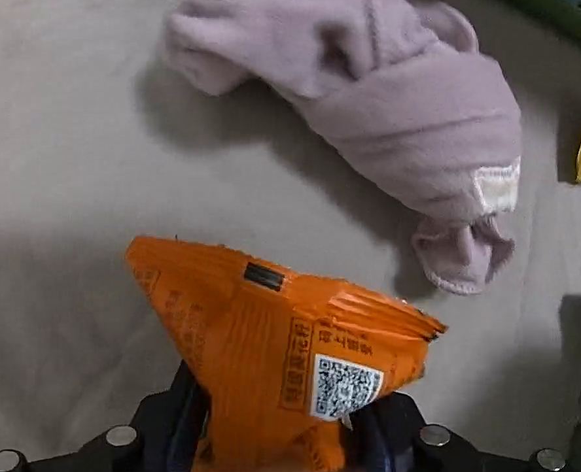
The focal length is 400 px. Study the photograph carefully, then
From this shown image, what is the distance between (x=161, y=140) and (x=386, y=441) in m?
0.102

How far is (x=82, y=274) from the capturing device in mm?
113

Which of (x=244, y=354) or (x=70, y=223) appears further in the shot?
(x=70, y=223)

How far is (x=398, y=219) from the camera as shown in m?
0.124

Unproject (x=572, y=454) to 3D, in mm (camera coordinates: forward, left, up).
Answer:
(132, -133, -99)

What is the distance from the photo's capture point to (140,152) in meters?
0.115

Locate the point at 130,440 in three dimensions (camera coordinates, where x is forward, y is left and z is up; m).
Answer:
(0.071, 0.033, -0.042)

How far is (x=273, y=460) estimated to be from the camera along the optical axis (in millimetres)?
78

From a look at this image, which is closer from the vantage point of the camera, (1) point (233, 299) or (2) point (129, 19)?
(1) point (233, 299)

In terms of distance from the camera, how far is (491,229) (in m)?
0.118

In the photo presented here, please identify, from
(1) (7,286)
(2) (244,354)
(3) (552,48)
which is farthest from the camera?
(3) (552,48)

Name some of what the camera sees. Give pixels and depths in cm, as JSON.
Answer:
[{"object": "crinkly orange snack packet", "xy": [272, 353], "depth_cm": 7.8}]

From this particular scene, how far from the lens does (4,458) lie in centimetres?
5.8

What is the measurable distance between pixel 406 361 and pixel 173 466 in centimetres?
5.5

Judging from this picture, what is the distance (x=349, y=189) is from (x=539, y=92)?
0.304ft

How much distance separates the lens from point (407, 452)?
7.2 cm

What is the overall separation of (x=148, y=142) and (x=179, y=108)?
0.014m

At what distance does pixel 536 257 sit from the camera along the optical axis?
129 mm
